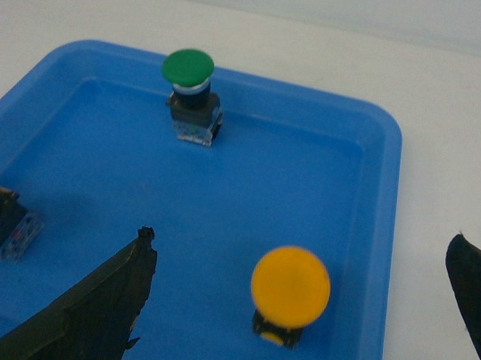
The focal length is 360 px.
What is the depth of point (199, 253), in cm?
25.9
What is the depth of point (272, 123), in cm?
33.2
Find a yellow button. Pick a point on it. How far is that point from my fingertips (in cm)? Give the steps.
Where the fingertips would meet: pixel (300, 249), depth ~ 10.1 cm
Yellow button: pixel (289, 293), depth ~ 17.2 cm
Ahead = object depth - fingertip depth = 17.2 - 10.1 = 7.1 cm
Right of the fingertips ~ 0.1 cm
Down from the fingertips ~ 3.7 cm
Total distance = sqrt(ahead**2 + right**2 + down**2) = sqrt(7.1**2 + 0.1**2 + 3.7**2) = 8.0 cm
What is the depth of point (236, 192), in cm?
28.9
